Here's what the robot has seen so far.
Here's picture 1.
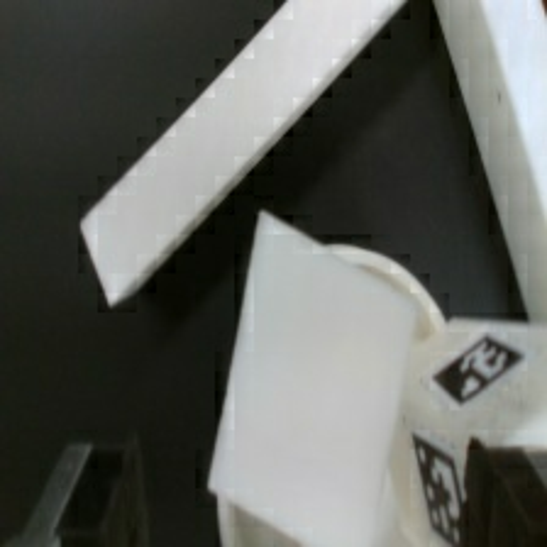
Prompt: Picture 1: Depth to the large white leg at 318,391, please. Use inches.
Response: 3.2 inches

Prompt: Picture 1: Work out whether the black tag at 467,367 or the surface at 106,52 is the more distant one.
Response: the surface at 106,52

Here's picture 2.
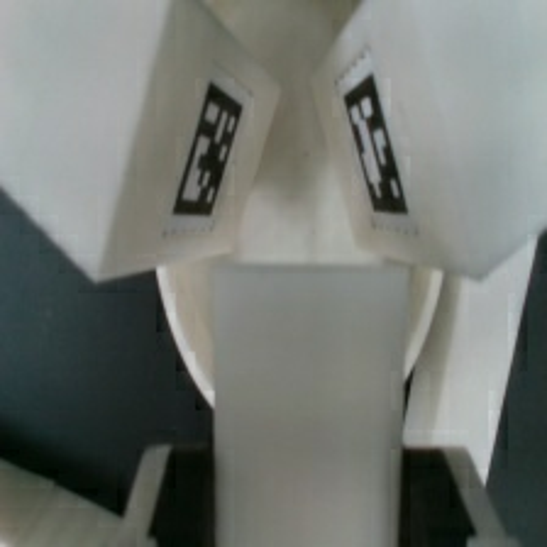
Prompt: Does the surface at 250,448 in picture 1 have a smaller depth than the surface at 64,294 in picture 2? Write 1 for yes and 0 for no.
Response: 1

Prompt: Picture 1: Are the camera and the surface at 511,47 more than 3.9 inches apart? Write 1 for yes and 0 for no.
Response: 1

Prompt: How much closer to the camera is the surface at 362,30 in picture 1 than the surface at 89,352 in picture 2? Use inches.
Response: 1.3 inches

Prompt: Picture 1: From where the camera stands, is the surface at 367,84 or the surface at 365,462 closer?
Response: the surface at 365,462

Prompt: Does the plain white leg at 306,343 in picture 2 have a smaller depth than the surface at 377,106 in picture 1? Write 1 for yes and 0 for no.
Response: 1

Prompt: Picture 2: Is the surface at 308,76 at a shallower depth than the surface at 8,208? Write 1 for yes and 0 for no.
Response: 1

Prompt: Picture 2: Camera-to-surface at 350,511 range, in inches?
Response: 3.0 inches

